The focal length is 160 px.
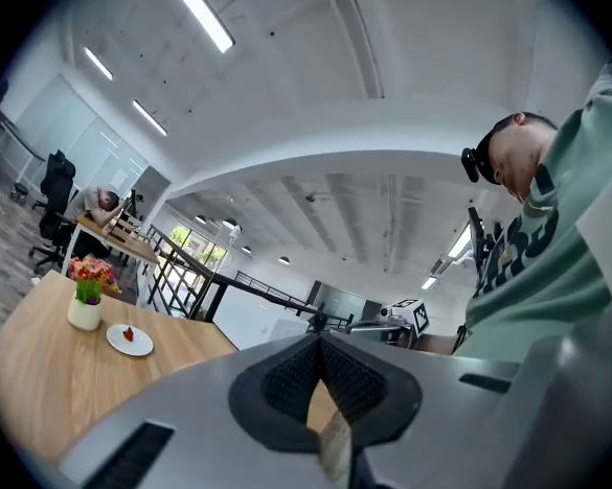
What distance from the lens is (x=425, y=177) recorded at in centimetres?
88.2

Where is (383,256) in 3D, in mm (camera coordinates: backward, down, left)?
(-5133, 406, -2689)

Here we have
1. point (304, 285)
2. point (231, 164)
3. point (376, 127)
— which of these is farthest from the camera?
point (304, 285)

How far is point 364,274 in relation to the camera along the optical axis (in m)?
6.271

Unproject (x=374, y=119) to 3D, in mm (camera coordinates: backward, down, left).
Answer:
(-1220, -1205, -628)

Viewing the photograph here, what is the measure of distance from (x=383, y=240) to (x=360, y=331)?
4.628 metres

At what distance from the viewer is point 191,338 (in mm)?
552

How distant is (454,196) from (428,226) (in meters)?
1.011

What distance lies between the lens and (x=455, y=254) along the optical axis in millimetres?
2279

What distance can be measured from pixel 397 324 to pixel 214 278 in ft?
4.061

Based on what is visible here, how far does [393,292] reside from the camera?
5.506 meters

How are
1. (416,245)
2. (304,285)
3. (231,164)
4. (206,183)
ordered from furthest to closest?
(304,285), (416,245), (206,183), (231,164)

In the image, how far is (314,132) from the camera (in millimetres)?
1528

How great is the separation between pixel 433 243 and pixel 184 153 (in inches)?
294.11

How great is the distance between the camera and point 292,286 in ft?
22.661

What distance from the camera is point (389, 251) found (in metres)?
4.473

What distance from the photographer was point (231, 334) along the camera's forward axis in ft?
2.353

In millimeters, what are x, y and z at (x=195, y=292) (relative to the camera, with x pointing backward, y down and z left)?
(-1148, 386, 929)

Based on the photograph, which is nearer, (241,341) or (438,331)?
(241,341)

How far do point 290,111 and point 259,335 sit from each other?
3.047 meters

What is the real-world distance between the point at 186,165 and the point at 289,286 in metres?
6.028

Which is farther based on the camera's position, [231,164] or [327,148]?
[231,164]
